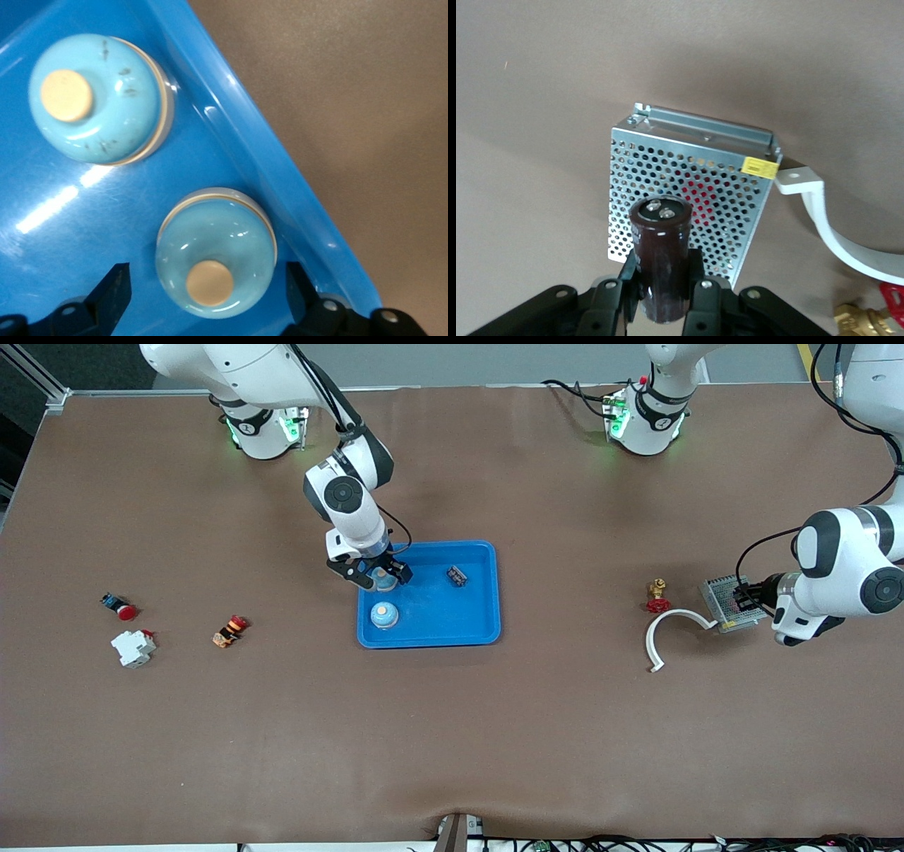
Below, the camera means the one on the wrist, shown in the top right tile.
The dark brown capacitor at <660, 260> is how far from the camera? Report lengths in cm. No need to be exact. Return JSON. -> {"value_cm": 12}
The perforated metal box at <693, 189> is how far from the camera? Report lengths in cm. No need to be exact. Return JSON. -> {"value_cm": 17}
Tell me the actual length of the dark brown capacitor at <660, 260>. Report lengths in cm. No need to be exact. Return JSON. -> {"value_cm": 6}
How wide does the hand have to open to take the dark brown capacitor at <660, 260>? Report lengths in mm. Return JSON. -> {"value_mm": 26}
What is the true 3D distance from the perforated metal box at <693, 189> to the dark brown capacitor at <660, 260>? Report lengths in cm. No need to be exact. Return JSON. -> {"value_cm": 6}
